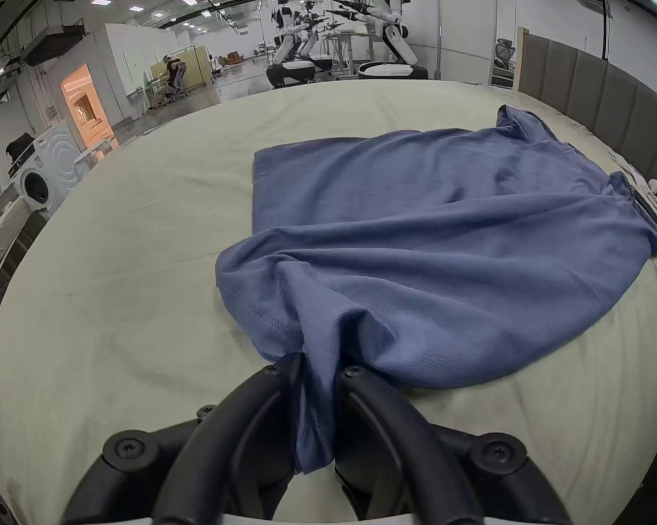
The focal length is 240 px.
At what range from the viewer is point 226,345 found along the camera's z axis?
0.144 meters

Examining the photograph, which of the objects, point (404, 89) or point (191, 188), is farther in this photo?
point (404, 89)

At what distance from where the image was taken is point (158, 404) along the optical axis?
116mm

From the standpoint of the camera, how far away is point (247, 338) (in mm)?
147

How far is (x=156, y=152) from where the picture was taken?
17.14 inches

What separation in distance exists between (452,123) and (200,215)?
45.8 cm

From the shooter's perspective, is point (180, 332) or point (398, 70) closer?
point (180, 332)

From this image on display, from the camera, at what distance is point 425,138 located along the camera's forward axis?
11.50 inches

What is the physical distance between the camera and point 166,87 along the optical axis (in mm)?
4131

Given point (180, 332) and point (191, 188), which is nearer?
point (180, 332)

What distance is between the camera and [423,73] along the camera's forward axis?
6.108ft

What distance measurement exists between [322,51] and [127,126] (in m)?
5.142

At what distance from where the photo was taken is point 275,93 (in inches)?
25.10

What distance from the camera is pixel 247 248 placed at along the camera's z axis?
18.4 cm

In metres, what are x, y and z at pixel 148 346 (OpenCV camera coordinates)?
(-0.137, 0.066, 0.143)

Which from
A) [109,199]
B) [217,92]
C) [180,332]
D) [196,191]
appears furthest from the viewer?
[217,92]

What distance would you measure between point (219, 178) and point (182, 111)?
4.800 m

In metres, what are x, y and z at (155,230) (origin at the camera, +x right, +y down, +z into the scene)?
(-0.202, -0.036, 0.233)

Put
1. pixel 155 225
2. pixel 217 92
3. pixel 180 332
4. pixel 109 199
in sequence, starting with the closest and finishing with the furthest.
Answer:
pixel 180 332, pixel 155 225, pixel 109 199, pixel 217 92

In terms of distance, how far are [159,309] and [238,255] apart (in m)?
0.083

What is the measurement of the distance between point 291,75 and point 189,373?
383.9 centimetres

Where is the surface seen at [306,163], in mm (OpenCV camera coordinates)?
(-26, -120, 275)

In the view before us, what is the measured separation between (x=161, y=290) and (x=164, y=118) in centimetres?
520.3
